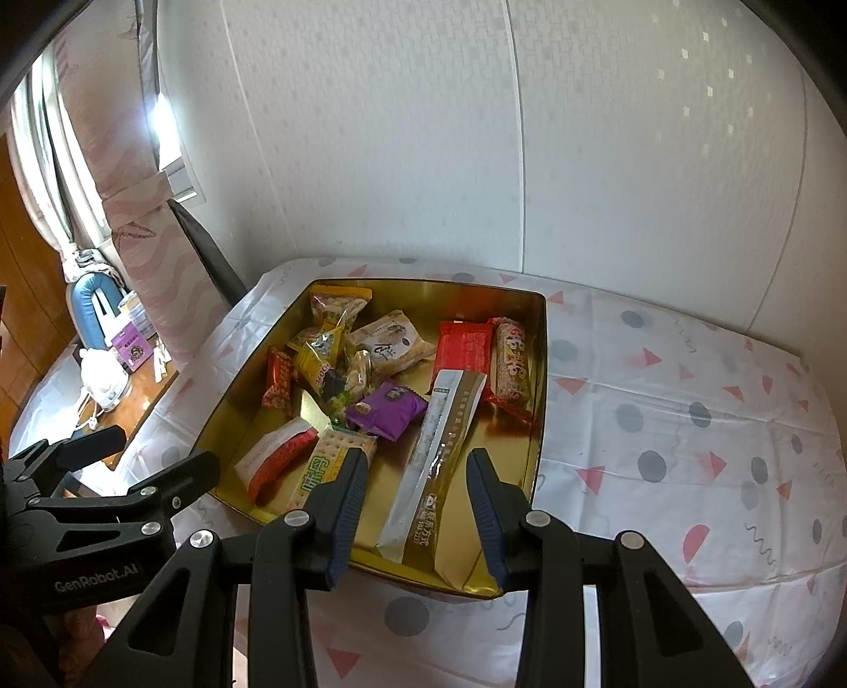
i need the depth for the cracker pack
Roughly 239 mm.

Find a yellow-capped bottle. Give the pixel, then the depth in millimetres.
Not in frame.

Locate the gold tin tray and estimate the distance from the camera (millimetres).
538,413, 243 mm

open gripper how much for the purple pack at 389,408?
Roughly 52 mm.

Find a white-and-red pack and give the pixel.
276,461

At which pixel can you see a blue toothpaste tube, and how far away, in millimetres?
Not found.

